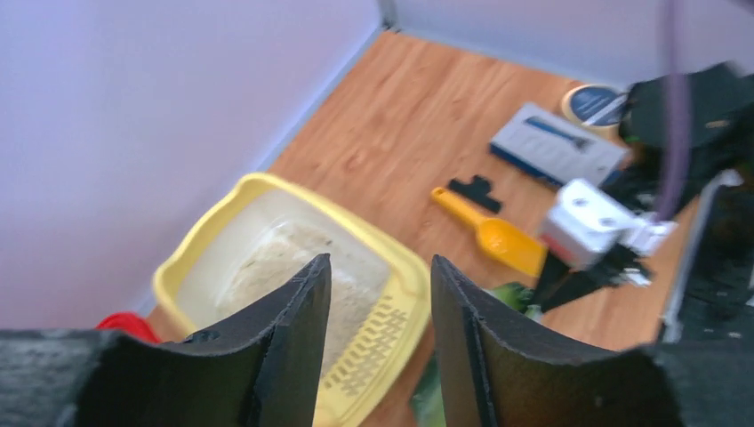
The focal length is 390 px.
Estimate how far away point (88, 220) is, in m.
0.553
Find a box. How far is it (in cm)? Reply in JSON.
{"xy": [191, 253], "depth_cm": 57.1}
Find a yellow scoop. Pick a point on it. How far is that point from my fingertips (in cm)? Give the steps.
Where the fingertips would meet: pixel (380, 262), depth: about 14.9 cm
Yellow scoop: pixel (493, 233), depth: about 59.5 cm
Ahead = object depth - fingertip depth = 59.5 - 14.9 = 44.6 cm
Right of the fingertips: about 17.1 cm
Down from the fingertips: about 0.8 cm
Total distance = sqrt(ahead^2 + right^2 + down^2) = sqrt(44.6^2 + 17.1^2 + 0.8^2) = 47.8 cm
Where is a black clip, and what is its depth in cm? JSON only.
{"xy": [476, 189], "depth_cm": 66.0}
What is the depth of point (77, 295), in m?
0.585
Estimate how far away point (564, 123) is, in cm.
66.0
